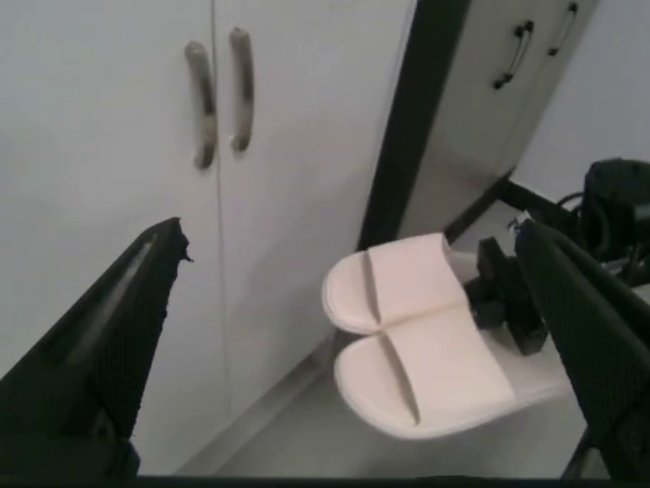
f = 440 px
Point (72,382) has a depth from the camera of 2.9 inches.
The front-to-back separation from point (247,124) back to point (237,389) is 4.9 inches.
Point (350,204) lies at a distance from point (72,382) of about 14.2 inches.
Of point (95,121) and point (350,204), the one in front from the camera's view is point (95,121).
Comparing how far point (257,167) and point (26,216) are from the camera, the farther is point (257,167).
